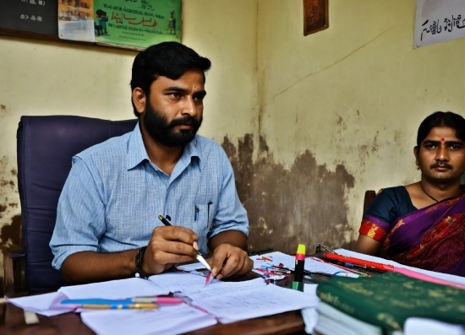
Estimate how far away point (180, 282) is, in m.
1.007
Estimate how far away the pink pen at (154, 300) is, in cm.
83.4
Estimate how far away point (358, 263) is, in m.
1.188
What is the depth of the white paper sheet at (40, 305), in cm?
84.1
